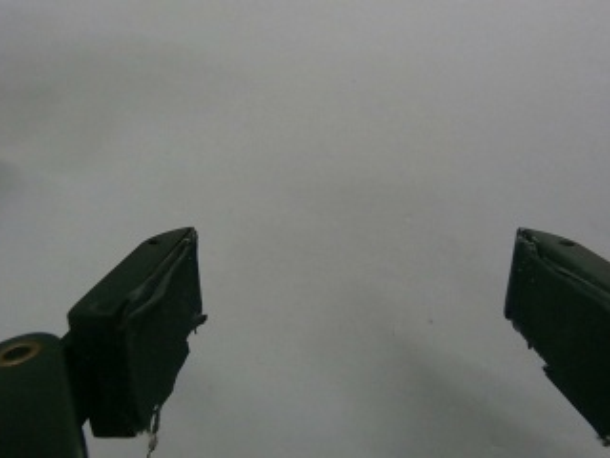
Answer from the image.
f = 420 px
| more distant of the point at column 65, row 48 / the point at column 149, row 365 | the point at column 65, row 48 |
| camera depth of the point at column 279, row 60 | 9.3 inches |
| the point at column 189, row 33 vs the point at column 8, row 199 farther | the point at column 189, row 33 |
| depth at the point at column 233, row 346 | 5.4 inches |
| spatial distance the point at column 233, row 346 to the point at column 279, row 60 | 6.6 inches |
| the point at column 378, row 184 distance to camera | 6.8 inches |
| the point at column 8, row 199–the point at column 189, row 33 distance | 5.8 inches |
